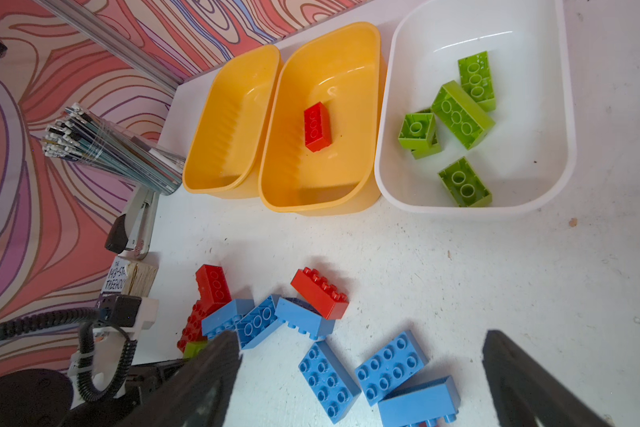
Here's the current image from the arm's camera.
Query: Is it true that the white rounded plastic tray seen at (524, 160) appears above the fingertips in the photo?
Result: Yes.
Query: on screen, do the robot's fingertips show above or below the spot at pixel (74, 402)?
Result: Above.
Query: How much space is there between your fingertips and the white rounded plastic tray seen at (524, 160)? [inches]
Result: About 10.1 inches.
